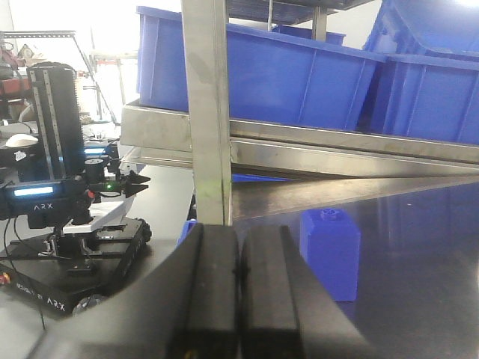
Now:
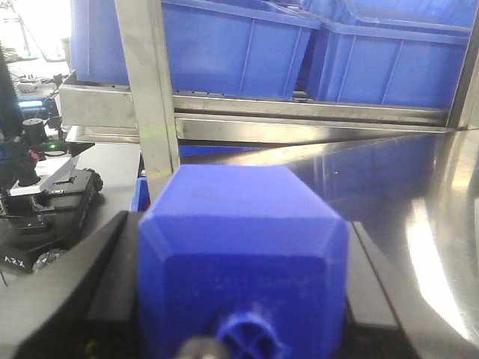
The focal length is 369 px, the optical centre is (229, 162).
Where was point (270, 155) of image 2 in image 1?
[330, 185]
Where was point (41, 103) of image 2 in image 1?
[104, 150]
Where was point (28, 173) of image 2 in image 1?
[82, 212]
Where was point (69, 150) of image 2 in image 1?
[123, 190]
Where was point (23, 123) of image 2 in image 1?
[85, 162]
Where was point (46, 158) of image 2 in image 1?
[101, 199]
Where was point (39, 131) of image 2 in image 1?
[98, 171]
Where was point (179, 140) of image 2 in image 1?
[232, 164]
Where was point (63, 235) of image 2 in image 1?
[107, 280]
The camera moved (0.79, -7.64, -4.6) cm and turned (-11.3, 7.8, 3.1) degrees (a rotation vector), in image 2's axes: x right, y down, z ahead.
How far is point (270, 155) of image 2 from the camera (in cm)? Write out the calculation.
In image 1: (330, 185)
Lens distortion: small
Corrected for the turn = (330, 185) rotated by (11.3, -7.8, -3.1) degrees = (277, 108)
Parallax in y = 108 − 155 = -47 px
Pixels from centre = 108 − 162 = -54 px
Depth = (focal length × move down − pixels from centre × move ahead) ÷ parallax = (369 × (-7.64) − (-54) × (-4.6)) ÷ (-47) = (-2819.16 − 248.4) ÷ (-47) = -3067.56 ÷ (-47) = 65.3 cm
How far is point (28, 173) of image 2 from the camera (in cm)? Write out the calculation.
In image 1: (82, 212)
Lens distortion: small
Corrected for the turn = (82, 212) rotated by (11.3, -7.8, -3.1) degrees = (23, 149)
Parallax in y = 149 − 173 = -24 px
Pixels from centre = 149 − 162 = -13 px
Depth = (focal length × move down − pixels from centre × move ahead) ÷ parallax = (369 × (-7.64) − (-13) × (-4.6)) ÷ (-24) = (-2819.16 − 59.8) ÷ (-24) = -2878.96 ÷ (-24) = 120.0 cm
